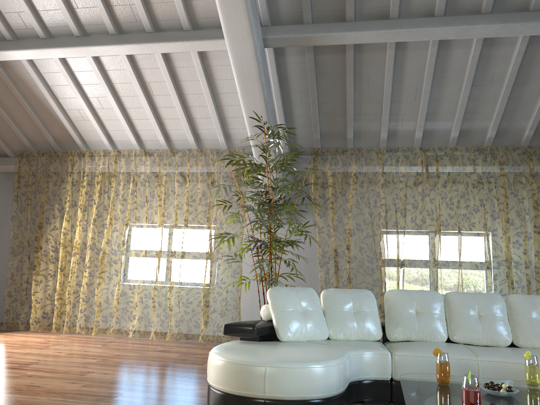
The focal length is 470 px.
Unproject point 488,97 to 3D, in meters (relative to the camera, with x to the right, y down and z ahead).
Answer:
(2.49, -1.20, 5.34)

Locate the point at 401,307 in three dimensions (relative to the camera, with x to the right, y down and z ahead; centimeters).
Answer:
(107, 85, 382)

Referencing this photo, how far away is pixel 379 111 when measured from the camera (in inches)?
224

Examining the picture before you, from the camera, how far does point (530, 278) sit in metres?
10.0

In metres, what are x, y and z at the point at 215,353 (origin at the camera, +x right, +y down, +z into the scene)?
(-0.34, 0.94, 2.92)

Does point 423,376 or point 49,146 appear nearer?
point 423,376

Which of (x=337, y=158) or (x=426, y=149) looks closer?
(x=426, y=149)

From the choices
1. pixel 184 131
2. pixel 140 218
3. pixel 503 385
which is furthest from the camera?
pixel 140 218

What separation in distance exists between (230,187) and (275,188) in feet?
1.57

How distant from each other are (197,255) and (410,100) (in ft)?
32.0

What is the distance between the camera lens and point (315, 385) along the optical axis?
106 inches

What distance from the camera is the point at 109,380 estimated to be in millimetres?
3682

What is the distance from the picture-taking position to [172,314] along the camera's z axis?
1346cm

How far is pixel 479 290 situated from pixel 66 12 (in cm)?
967

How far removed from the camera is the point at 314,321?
361 cm

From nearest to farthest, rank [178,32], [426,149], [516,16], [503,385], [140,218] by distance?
[503,385] → [516,16] → [178,32] → [426,149] → [140,218]

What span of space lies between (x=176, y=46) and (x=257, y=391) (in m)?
3.67

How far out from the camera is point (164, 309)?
45.5 feet

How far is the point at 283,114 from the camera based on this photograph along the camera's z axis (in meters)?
5.83

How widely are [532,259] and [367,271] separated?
3590 millimetres

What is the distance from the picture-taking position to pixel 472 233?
427 inches

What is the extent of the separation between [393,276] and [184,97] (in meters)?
7.49

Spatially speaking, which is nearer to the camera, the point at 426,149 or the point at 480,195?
the point at 480,195
